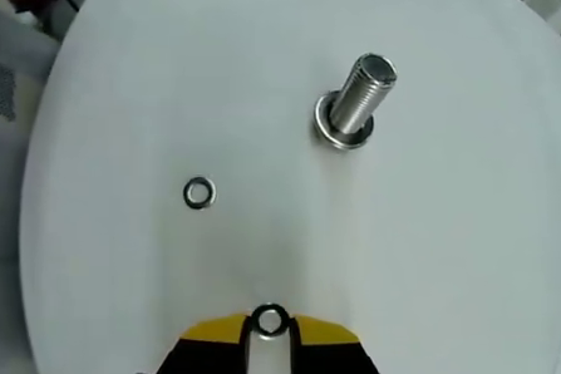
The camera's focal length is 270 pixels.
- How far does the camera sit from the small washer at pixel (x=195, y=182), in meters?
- 0.153 meters
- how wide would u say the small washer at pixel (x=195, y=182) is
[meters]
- 0.019 meters
